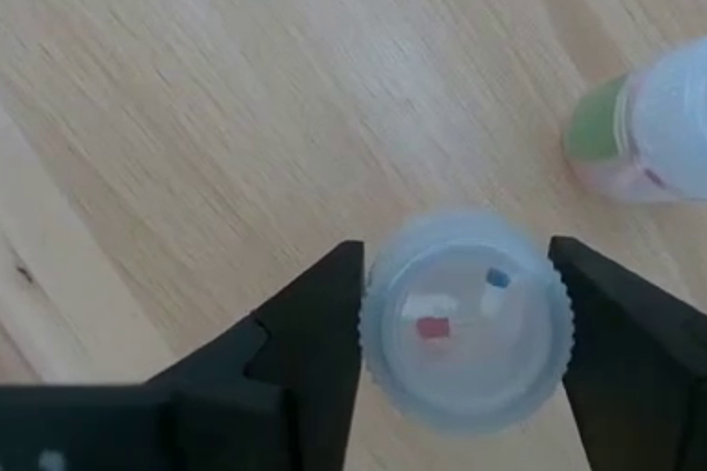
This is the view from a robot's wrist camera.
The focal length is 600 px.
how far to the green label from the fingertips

5.6 centimeters

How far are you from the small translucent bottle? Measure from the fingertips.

2.0 centimeters

